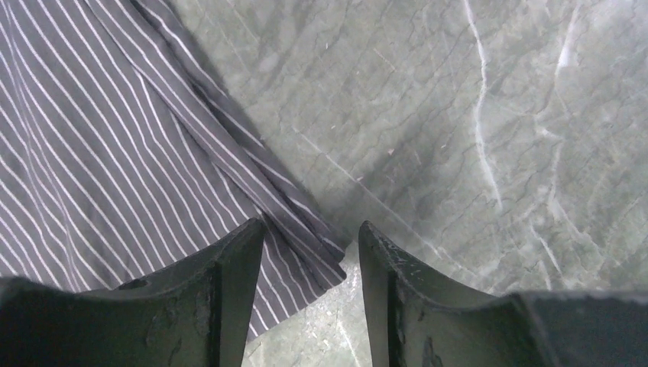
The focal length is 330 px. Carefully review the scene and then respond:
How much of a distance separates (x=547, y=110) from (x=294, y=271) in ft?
0.430

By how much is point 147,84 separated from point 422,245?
144mm

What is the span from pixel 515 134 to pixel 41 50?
0.211 metres

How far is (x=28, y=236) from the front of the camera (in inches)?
6.80

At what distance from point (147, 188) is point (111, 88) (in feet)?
0.157

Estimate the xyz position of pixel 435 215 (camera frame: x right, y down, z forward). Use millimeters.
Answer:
(50, 14, 148)

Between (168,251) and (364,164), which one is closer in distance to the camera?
(364,164)

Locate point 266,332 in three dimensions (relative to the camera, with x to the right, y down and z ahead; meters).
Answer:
(-0.030, 0.078, 0.173)

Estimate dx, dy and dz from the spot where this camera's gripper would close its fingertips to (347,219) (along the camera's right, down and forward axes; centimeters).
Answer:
(1.7, -0.2, 0.3)

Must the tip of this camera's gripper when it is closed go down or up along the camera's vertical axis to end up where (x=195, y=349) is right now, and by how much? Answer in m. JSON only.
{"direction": "down", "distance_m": 0.021}

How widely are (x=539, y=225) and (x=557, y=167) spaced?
27 mm

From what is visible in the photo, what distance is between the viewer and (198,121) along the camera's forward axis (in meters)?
0.147

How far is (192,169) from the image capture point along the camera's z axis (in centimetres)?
15.4

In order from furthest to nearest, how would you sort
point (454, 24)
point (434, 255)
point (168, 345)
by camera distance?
1. point (434, 255)
2. point (454, 24)
3. point (168, 345)

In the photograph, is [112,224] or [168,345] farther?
[112,224]

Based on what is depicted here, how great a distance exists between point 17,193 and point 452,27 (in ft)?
0.724

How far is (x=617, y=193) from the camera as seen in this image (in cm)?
13.8

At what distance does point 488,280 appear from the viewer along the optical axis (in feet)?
0.504

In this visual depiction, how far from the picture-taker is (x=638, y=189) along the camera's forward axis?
13.7 centimetres

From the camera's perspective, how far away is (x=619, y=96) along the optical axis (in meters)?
0.129

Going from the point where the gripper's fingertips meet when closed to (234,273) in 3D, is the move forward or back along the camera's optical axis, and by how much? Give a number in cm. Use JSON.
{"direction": "back", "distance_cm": 4.0}

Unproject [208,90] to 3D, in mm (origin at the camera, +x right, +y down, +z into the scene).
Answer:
(-50, -42, 144)

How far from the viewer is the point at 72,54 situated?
0.479ft

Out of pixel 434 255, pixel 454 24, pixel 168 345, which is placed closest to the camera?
pixel 168 345

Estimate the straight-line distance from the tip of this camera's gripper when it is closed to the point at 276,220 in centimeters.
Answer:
1.7

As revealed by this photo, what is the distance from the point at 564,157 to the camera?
0.137 m

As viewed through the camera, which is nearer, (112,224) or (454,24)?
(454,24)
